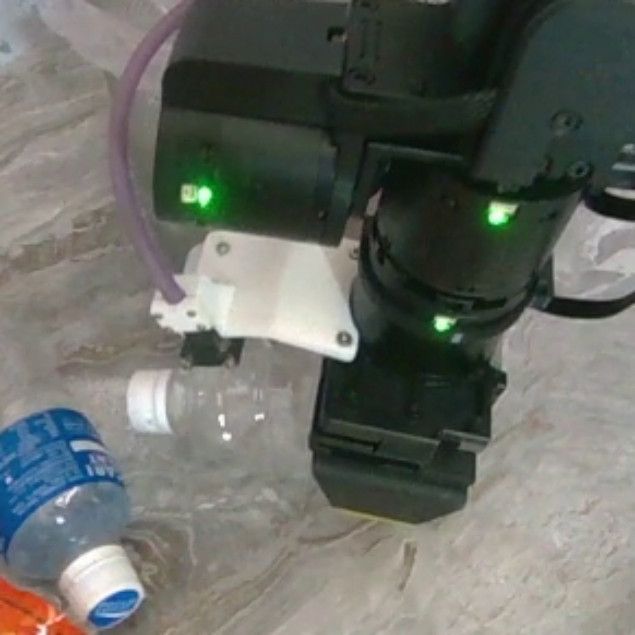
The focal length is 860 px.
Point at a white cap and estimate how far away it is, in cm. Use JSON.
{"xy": [101, 590], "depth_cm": 34.7}
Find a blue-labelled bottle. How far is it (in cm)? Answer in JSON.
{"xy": [44, 476], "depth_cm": 36.6}
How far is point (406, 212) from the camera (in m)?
0.25
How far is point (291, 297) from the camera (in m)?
0.32
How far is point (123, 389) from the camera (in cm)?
47.4
